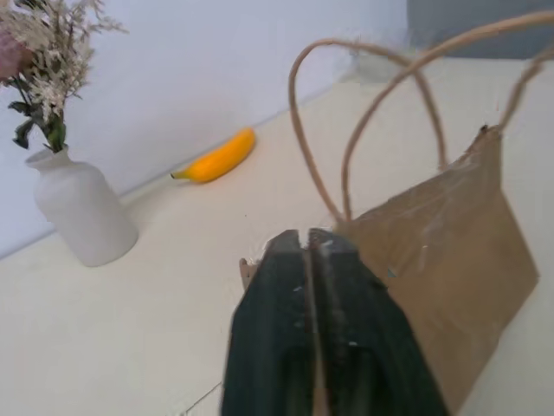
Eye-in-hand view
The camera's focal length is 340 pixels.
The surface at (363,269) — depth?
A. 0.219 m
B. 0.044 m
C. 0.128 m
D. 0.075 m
D. 0.075 m

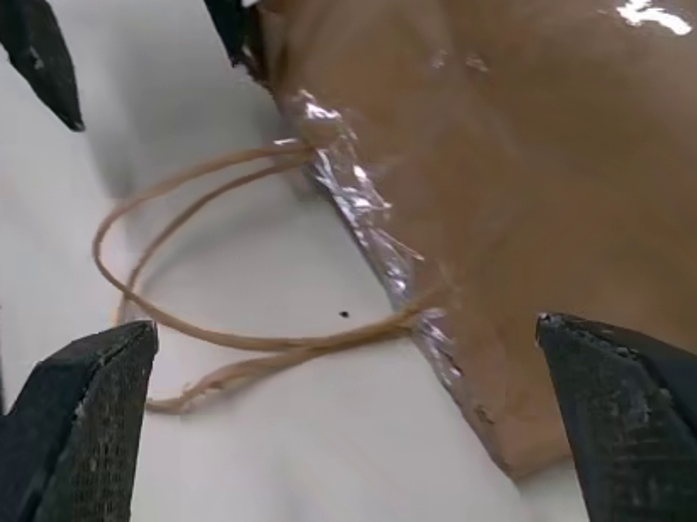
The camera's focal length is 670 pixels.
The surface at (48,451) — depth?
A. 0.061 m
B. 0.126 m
A. 0.061 m

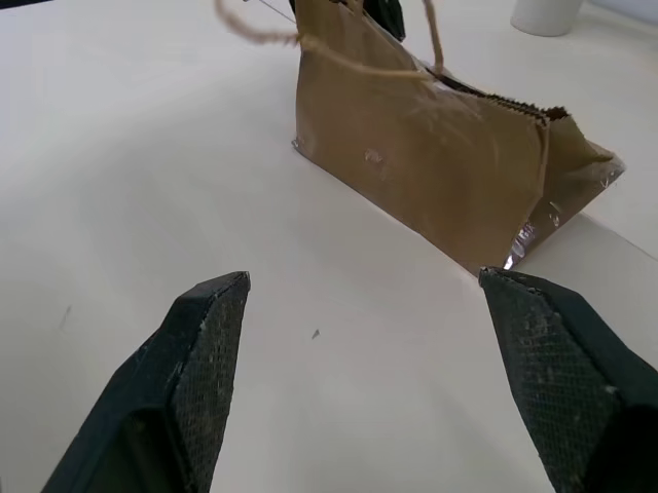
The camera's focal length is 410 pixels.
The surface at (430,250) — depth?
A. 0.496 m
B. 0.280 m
B. 0.280 m

